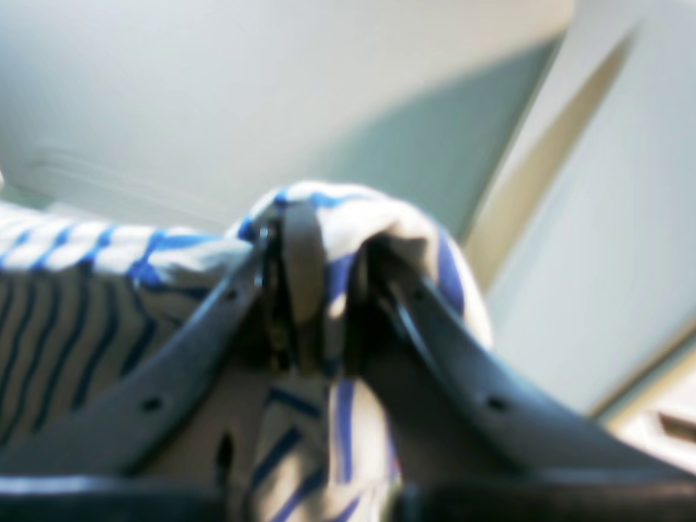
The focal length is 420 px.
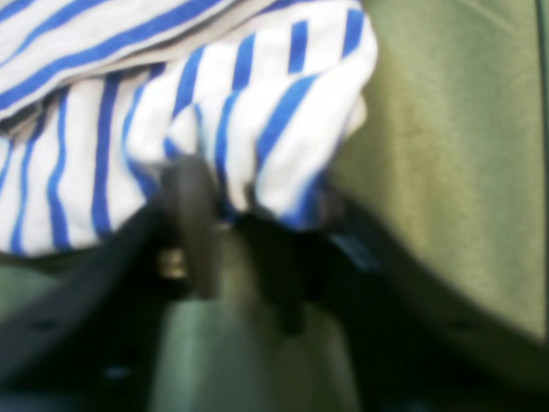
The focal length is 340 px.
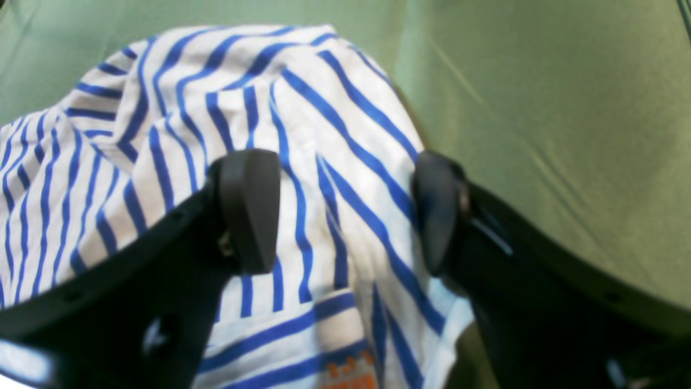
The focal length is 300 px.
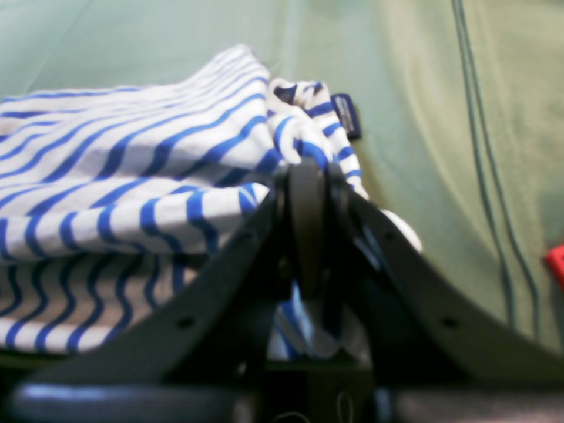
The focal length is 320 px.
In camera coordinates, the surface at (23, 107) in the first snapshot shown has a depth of 21.3 inches.
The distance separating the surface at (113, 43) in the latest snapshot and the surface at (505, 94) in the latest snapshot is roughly 14.2 inches.
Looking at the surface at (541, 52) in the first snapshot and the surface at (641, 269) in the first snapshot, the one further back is the surface at (541, 52) in the first snapshot.
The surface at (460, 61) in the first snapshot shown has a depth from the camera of 15.1 inches.
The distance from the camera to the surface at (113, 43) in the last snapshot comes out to 13.7 inches.
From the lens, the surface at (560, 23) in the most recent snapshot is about 7.5 inches away.
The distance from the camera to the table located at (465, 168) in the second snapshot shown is 4.6 inches.
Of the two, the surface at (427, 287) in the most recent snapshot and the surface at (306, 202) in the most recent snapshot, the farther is the surface at (306, 202) in the most recent snapshot.
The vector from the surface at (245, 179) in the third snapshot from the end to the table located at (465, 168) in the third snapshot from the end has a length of 2.9 inches.
